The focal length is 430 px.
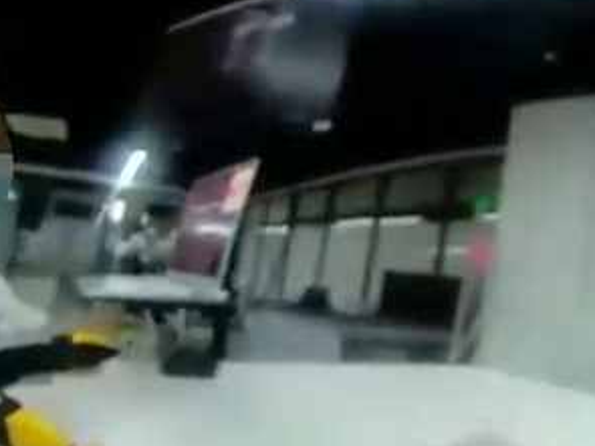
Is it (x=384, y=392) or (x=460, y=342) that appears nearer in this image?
(x=384, y=392)

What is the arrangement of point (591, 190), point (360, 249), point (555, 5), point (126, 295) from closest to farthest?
1. point (126, 295)
2. point (555, 5)
3. point (591, 190)
4. point (360, 249)

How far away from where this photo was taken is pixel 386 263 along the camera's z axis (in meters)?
4.692

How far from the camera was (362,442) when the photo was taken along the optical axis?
1.397 feet

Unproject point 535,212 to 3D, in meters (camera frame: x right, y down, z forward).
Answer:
(1.742, -0.144, 2.848)

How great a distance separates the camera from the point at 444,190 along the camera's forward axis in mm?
4370

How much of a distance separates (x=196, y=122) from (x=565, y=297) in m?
2.699

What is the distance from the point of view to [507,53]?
2.853 metres

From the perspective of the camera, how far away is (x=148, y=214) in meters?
5.333

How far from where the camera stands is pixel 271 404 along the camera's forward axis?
551 mm

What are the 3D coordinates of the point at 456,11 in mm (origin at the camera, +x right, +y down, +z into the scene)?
(942, -1561, 2625)

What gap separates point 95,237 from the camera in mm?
5263

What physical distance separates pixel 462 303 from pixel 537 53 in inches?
80.32

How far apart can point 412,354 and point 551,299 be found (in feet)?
3.556

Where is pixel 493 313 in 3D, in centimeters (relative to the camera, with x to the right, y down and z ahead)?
(145.4, 65.6, 288.5)

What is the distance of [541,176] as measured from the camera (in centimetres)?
288.8

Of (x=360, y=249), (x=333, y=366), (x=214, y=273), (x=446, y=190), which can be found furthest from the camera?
(x=360, y=249)

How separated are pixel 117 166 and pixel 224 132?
5.112 meters

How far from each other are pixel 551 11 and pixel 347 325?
2.438 m

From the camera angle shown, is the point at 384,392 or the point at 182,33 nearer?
the point at 384,392

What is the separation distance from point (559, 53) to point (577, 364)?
2326mm

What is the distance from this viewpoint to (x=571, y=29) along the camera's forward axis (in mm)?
2296

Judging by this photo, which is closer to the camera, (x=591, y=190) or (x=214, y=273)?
(x=214, y=273)
